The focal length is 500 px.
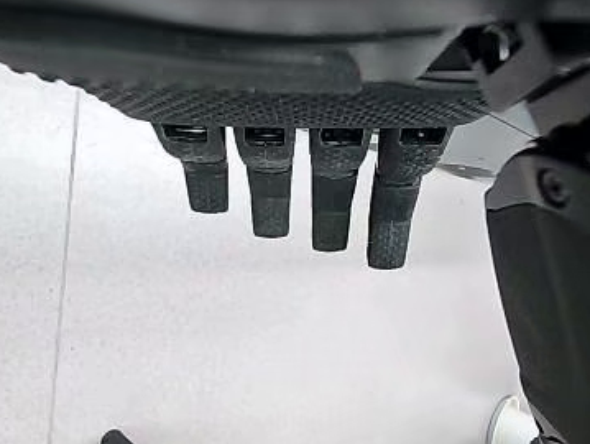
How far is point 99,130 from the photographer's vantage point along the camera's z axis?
638 mm

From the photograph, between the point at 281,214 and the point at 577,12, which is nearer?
the point at 577,12

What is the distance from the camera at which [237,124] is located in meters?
0.103

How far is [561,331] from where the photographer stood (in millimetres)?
71

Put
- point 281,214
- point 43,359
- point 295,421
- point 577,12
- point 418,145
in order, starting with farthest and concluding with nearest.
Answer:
point 295,421 > point 43,359 > point 281,214 > point 418,145 > point 577,12

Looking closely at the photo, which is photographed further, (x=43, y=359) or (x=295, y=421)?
(x=295, y=421)

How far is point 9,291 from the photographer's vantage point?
0.573 metres

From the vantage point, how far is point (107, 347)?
0.667m

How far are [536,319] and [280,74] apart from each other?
53 mm

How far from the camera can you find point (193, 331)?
2.529 feet

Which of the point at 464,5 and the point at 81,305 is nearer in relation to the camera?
the point at 464,5

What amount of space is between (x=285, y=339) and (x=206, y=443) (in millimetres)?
235

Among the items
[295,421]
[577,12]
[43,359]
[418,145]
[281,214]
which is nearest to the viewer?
[577,12]

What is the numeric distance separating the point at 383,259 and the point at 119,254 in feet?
1.840

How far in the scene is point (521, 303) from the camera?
0.078 meters

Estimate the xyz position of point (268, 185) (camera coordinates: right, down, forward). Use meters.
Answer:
(-0.008, -0.011, 0.160)

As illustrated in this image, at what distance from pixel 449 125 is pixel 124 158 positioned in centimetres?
62.1

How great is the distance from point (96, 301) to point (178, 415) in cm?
24.4

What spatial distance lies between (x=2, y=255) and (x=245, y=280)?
1.242ft

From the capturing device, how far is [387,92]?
8.5cm

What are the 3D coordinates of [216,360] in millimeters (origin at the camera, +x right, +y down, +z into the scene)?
(-132, 234, 812)

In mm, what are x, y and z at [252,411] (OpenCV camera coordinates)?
(-79, 352, 886)

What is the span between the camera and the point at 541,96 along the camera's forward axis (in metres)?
0.068
